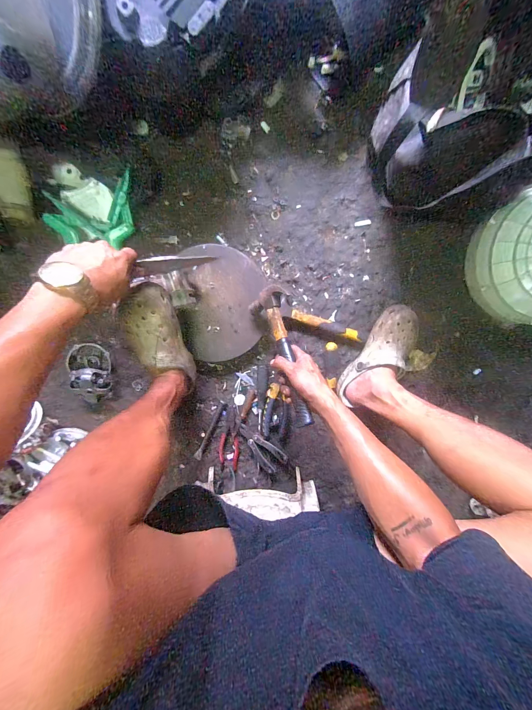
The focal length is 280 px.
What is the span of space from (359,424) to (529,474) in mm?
217

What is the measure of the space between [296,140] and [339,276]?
308mm

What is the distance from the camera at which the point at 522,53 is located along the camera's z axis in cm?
42.4

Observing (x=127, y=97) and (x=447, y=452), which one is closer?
(x=447, y=452)

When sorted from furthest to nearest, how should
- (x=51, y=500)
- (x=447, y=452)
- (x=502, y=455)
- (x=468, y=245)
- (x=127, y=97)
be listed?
(x=468, y=245), (x=127, y=97), (x=447, y=452), (x=502, y=455), (x=51, y=500)

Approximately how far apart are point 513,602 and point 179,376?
0.518 metres

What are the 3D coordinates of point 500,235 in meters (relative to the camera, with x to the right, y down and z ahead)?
(0.502, -0.257, 0.599)

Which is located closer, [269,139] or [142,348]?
[142,348]

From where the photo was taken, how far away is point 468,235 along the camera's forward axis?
63.3 cm

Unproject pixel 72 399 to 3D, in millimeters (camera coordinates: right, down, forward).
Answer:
(-469, 108, 678)

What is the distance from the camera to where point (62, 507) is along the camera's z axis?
0.687ft

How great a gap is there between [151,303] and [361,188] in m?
0.535

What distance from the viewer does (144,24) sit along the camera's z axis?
1.310 feet

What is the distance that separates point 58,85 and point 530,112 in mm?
723

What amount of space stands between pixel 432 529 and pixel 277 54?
821mm

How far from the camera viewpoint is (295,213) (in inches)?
25.63

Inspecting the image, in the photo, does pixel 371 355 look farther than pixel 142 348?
Yes

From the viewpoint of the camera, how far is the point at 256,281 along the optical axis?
2.100 ft

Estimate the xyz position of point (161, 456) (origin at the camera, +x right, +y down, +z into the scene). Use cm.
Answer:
(-13.2, 12.8, 35.3)

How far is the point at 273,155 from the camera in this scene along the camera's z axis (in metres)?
0.623

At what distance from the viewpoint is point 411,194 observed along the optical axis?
621 mm

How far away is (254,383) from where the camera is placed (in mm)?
694

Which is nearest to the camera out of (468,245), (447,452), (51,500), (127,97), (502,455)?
(51,500)
